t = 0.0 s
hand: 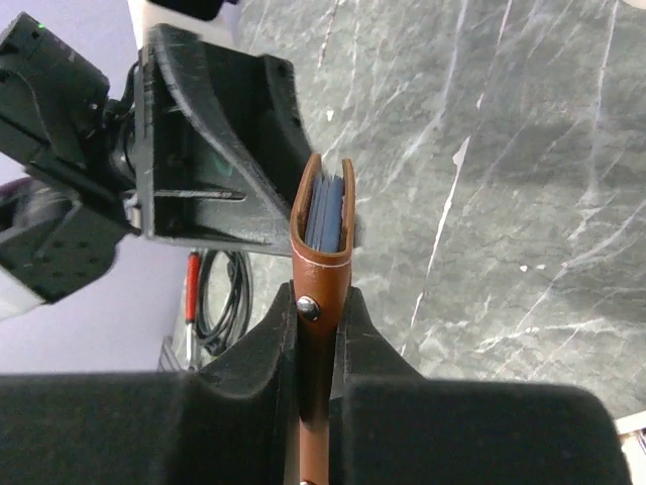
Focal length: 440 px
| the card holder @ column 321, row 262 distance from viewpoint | 107 mm |
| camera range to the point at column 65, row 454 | 30 mm |
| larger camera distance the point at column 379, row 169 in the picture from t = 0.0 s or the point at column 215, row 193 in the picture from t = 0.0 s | the point at column 379, row 169 in the picture from t = 0.0 s |
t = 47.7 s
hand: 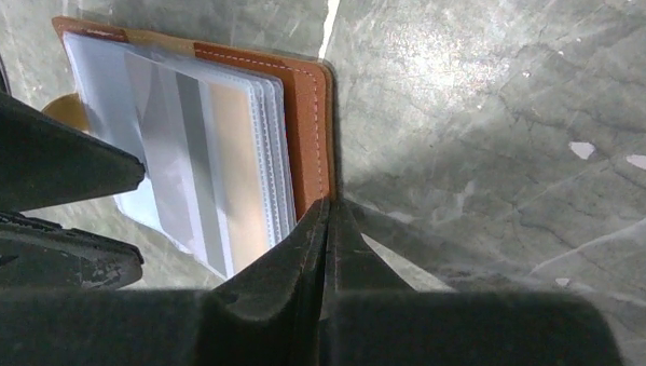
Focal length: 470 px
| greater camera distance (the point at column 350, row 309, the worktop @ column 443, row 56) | the worktop @ column 443, row 56 |
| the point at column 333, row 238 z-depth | 109 mm |
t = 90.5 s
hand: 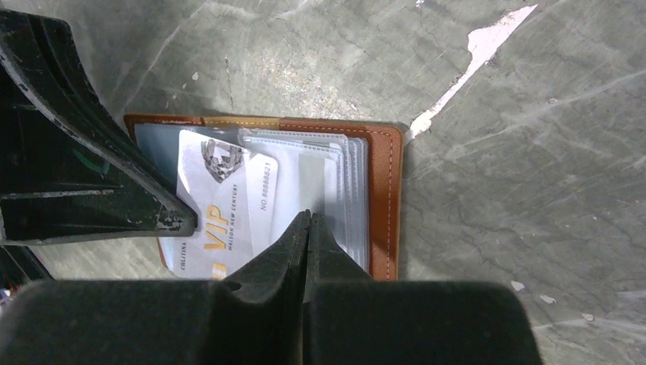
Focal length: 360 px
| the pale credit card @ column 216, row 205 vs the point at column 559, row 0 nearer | the point at column 559, row 0 |
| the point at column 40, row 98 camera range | 146 mm |
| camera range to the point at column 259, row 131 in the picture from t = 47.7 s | 144 mm |
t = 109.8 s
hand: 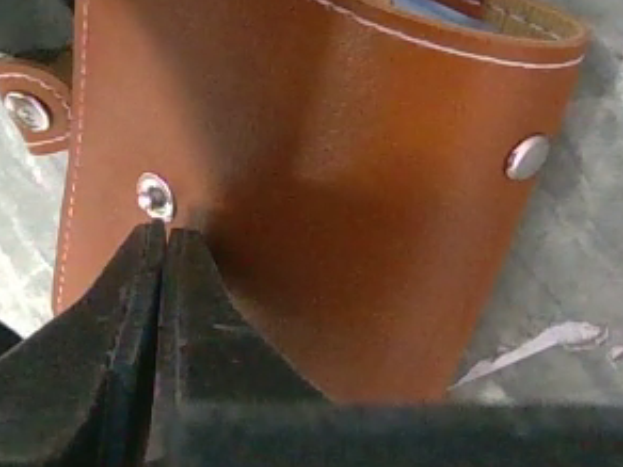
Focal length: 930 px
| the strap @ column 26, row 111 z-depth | 166 mm |
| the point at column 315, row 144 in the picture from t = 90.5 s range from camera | 148 mm |
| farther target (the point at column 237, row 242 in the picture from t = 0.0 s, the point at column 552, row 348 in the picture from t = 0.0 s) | the point at column 552, row 348 in the picture from t = 0.0 s |
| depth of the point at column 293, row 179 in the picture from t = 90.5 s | 158 mm |
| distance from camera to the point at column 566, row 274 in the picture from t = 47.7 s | 110 mm |
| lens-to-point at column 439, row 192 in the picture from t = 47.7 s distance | 124 mm |
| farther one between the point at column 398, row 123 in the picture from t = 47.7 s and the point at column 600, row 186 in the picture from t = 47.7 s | the point at column 398, row 123 in the picture from t = 47.7 s |
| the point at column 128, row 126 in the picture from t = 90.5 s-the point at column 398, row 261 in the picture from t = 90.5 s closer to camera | the point at column 398, row 261 in the picture from t = 90.5 s |
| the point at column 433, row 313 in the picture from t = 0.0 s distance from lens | 305 mm |
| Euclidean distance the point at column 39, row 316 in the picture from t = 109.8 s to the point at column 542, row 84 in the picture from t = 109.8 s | 172 mm |
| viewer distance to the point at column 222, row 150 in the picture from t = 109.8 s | 137 mm |
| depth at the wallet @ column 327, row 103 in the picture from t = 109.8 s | 119 mm |
